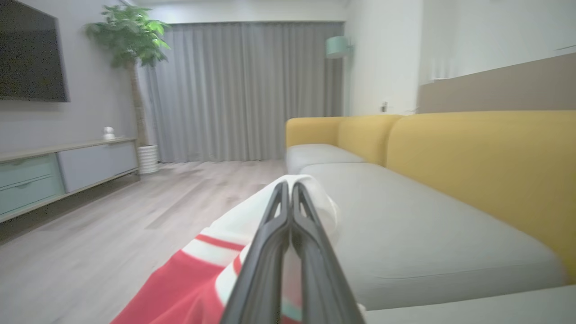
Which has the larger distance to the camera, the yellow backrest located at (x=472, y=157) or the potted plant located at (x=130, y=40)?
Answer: The potted plant.
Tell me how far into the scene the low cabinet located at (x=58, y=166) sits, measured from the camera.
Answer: ~4.9 feet.
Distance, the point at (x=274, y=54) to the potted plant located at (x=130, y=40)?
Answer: ~5.9 feet.
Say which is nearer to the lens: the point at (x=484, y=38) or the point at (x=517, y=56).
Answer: The point at (x=517, y=56).
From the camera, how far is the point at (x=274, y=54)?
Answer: ~10.6 feet.
